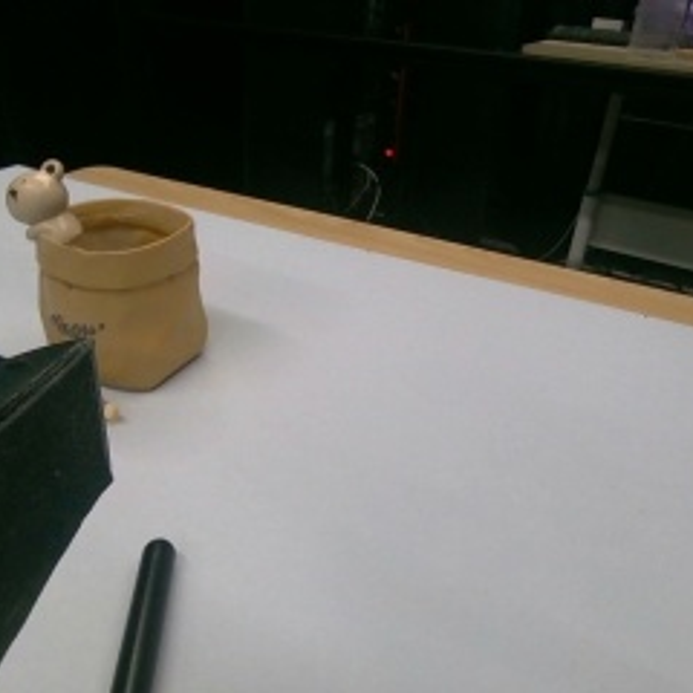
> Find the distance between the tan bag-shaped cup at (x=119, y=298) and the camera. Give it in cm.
about 28.8 cm
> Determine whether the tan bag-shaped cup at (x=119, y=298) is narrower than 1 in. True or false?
false
